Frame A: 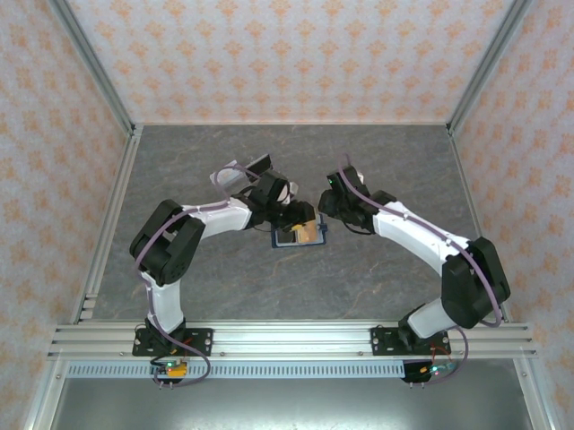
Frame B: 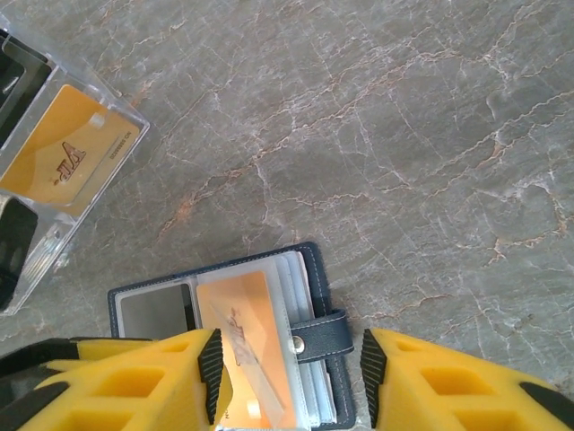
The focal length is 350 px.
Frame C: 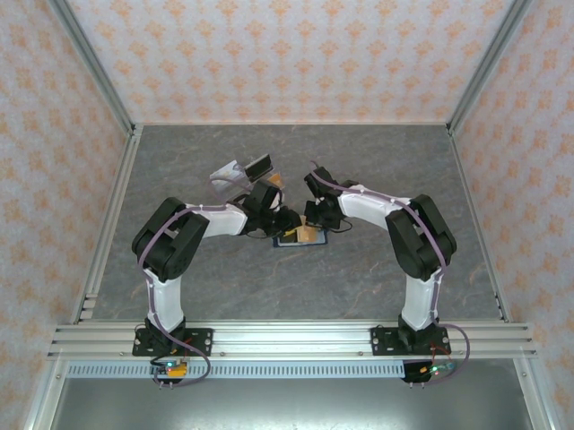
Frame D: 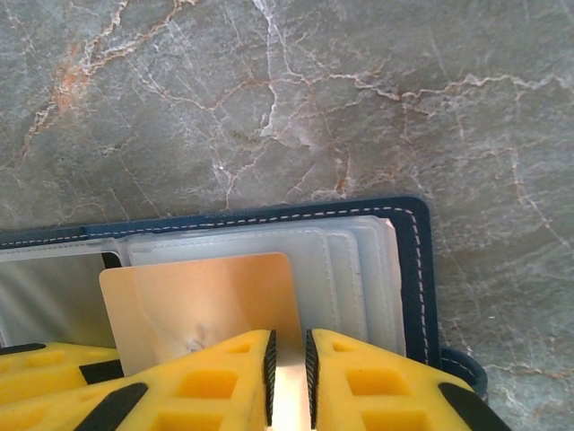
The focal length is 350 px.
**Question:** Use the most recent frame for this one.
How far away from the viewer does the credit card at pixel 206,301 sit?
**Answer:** 3.7 inches

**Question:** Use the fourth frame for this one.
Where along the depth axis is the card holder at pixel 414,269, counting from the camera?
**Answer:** 3.3 inches

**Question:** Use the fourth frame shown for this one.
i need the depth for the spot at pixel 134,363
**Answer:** 4.1 inches

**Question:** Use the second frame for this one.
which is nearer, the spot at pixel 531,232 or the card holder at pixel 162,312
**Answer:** the spot at pixel 531,232

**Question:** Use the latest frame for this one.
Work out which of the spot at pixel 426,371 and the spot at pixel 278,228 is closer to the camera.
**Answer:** the spot at pixel 426,371

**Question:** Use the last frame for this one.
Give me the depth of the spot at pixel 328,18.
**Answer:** 3.1 inches

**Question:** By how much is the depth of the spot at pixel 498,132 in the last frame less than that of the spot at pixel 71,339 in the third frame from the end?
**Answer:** 3.5 inches

